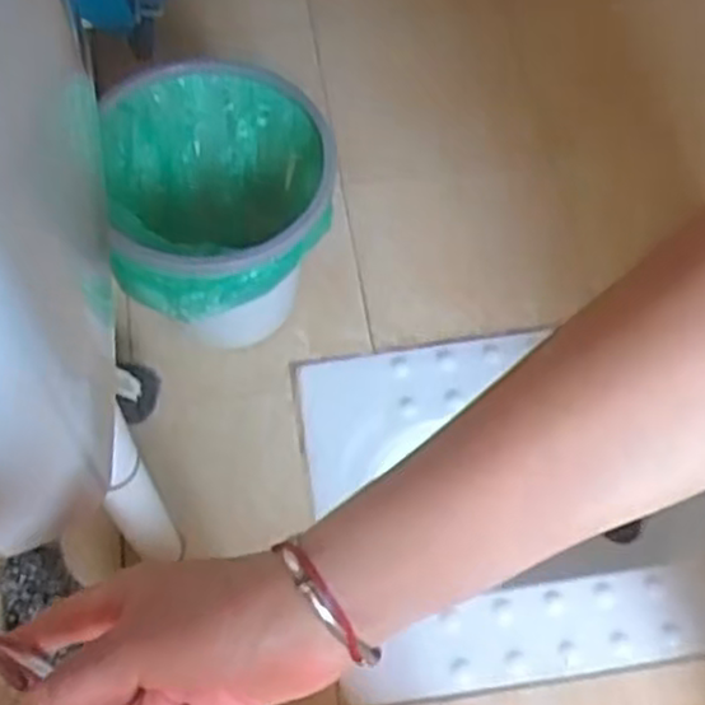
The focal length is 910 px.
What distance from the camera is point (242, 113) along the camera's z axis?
101.0cm

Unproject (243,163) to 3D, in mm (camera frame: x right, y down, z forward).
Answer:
(-125, -218, 1057)

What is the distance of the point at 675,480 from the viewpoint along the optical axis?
0.295 m

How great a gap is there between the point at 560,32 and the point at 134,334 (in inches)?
48.35

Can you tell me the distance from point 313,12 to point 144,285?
74.3 cm

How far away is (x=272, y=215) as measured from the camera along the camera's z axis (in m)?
1.099

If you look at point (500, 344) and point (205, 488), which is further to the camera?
point (500, 344)

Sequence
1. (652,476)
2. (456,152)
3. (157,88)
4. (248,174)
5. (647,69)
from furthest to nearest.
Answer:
1. (647,69)
2. (456,152)
3. (248,174)
4. (157,88)
5. (652,476)

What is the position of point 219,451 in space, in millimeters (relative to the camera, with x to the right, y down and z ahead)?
(-155, 115, 1059)

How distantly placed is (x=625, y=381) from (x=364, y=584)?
0.363 ft

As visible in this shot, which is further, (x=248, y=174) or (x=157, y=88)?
(x=248, y=174)

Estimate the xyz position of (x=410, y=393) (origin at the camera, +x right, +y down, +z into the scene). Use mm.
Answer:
(71, 51, 1109)

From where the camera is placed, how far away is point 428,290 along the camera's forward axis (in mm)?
1183

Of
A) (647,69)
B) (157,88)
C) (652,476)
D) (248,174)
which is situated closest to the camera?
(652,476)

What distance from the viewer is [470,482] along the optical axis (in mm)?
298

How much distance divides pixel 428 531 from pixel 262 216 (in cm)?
83.9

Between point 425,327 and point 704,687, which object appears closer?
point 704,687

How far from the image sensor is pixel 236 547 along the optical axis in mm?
1005

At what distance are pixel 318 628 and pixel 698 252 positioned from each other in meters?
0.177

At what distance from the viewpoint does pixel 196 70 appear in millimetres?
964

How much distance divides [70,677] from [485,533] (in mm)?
162

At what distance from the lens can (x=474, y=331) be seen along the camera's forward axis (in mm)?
1175

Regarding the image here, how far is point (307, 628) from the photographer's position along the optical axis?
0.310m
